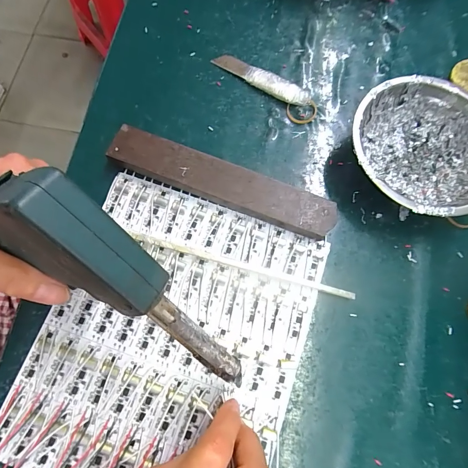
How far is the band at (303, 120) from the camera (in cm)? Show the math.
Edge pixels: (286, 112), (317, 112)
Actual span ≈ 3.0 cm
Apparent span = 317 − 286 = 31 px
Focal length ≈ 310 px
Depth = focal length × actual span / apparent span = 310 × 3.0 / 31 = 30.0 cm
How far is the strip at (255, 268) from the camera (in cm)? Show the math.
Edge pixels: (128, 233), (355, 298)
Actual span ≈ 19.4 cm
Apparent span = √((355 − 128)² + (298 − 233)²) = 236 px
Depth = focal length × actual span / apparent span = 310 × 19.4 / 236 = 25.5 cm
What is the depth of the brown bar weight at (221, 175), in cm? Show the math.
Edge pixels: (111, 141), (336, 224)
Actual span ≈ 20.9 cm
Apparent span = √((336 − 111)² + (224 − 141)²) = 240 px
Depth = focal length × actual span / apparent span = 310 × 20.9 / 240 = 27.0 cm
